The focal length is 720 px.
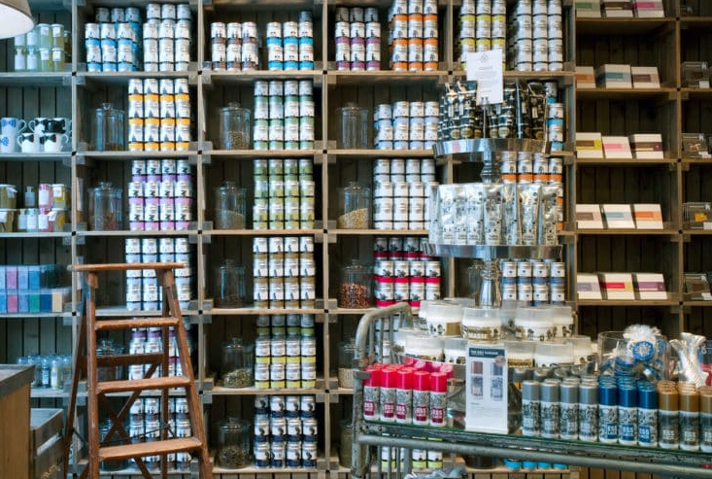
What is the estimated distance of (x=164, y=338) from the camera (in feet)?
11.7

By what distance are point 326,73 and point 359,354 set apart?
229 cm

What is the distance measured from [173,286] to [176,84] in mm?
1176

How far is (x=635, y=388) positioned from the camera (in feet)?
5.99

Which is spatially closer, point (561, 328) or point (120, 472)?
point (561, 328)

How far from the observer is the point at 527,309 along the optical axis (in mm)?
2135

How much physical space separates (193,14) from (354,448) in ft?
9.86

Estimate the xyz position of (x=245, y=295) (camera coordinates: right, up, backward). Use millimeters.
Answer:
(-663, -336, -4298)

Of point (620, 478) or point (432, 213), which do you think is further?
point (620, 478)

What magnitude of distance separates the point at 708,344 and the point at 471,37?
246 cm

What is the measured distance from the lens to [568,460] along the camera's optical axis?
187 centimetres

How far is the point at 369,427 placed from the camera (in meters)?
2.02

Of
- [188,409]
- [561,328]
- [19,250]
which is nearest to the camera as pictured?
[561,328]

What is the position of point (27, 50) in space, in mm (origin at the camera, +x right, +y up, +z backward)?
(-1873, 1080, -4000)

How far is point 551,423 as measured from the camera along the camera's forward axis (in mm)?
1860

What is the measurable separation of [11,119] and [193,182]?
1.11m

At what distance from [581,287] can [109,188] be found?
9.19 feet

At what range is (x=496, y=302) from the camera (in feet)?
7.56

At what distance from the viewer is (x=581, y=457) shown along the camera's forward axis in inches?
73.2

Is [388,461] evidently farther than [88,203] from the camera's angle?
No

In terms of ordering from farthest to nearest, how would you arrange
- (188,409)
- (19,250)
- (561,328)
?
1. (19,250)
2. (188,409)
3. (561,328)

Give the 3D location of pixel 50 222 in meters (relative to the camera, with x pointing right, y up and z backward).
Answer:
(-1.71, 0.10, -3.96)

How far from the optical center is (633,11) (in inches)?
171
